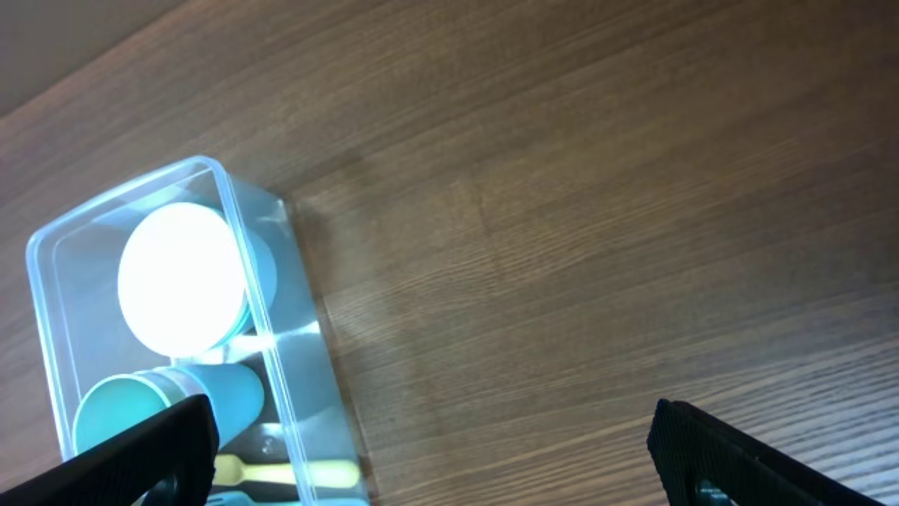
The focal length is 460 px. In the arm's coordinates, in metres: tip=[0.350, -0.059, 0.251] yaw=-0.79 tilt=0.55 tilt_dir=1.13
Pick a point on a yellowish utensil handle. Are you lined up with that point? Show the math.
Yellowish utensil handle: at (332, 472)
Spot straight below the gripper: (518, 326)
Offset right in the picture ≈ -0.134 m
Offset up in the picture ≈ -0.108 m
Picture right, in the arm's axes = (cos(yaw), sin(yaw)) = (cos(-0.79), sin(-0.79)) = (0.704, -0.710)
Picture up, in the arm's axes = (-sin(yaw), cos(yaw)) = (0.710, 0.704)
Move = offset right × picture right + offset up × picture up = -0.134 × (0.704, -0.710) + (-0.108) × (0.710, 0.704) = (-0.171, 0.019) m
Goal = tip + move = (0.350, -0.059) + (-0.171, 0.019) = (0.179, -0.040) m
Distance to move = √((-0.171)² + 0.019²) = 0.172 m
Lined up (within 0.02 m)? 0.172 ≥ 0.02, so no
